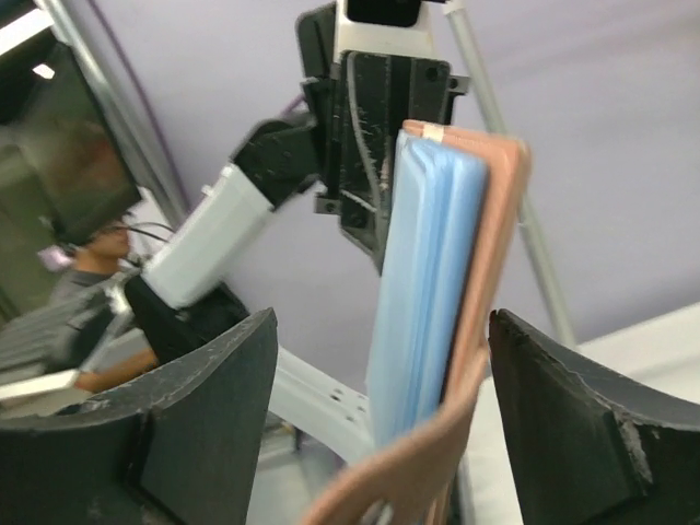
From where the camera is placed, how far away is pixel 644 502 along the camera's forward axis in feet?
0.191

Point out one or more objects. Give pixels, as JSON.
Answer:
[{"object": "holder", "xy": [452, 275]}]

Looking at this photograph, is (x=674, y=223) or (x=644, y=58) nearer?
(x=644, y=58)

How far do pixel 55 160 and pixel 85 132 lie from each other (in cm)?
13.8

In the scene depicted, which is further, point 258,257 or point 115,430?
point 258,257

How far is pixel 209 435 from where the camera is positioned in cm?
9.4

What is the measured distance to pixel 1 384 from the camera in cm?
67.3

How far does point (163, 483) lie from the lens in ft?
0.248

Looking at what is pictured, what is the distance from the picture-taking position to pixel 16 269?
458.4 centimetres

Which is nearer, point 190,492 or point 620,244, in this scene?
point 190,492

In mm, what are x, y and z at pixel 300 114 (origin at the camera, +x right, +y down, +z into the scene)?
(-38, -116, 373)

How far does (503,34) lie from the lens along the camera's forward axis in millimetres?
641

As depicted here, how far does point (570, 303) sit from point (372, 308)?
327 mm

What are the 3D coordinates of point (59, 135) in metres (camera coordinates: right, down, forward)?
(-0.406, -0.179, 0.694)

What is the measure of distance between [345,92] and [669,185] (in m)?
0.625

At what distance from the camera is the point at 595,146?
26.20 inches

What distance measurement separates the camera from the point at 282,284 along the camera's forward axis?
2.671ft

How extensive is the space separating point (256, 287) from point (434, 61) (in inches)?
24.70
